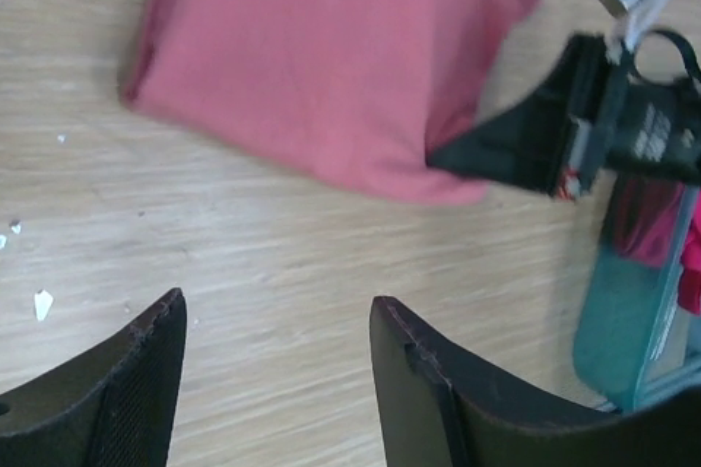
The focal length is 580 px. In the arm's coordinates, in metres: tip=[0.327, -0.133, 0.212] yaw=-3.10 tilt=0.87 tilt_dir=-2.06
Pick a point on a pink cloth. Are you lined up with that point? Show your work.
Pink cloth: pixel (333, 13)
Going straight down, the gripper lands at: (99, 214)
Offset right in the picture ~ 0.143 m
Offset up in the picture ~ 0.119 m
Picture right, in the arm's axes = (cos(yaw), sin(yaw)) = (cos(-3.10), sin(-3.10)) = (-0.999, -0.042)
Picture up, in the arm's axes = (-sin(yaw), cos(yaw)) = (0.042, -0.999)
Move = offset right * picture right + offset up * picture up = 0.143 * (-0.999, -0.042) + 0.119 * (0.042, -0.999) = (-0.138, -0.125) m
Goal = tip + move = (0.327, -0.133) + (-0.138, -0.125) = (0.189, -0.258) m
Distance to move = sqrt((-0.138)**2 + (-0.125)**2) = 0.186 m
Lined up (within 0.02 m)? 0.186 >= 0.02, so no
